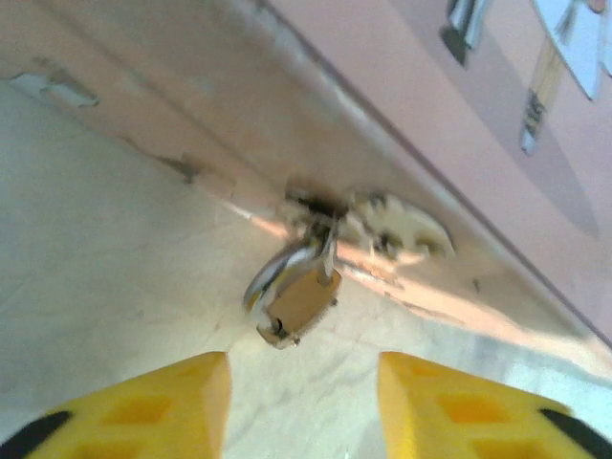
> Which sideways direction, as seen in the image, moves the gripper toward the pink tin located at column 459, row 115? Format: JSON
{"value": "right"}
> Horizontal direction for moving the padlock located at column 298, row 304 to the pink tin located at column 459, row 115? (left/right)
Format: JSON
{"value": "right"}
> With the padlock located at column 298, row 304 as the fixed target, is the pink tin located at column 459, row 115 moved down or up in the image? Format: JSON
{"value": "down"}
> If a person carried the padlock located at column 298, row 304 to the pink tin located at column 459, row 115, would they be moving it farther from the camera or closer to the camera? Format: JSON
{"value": "closer"}
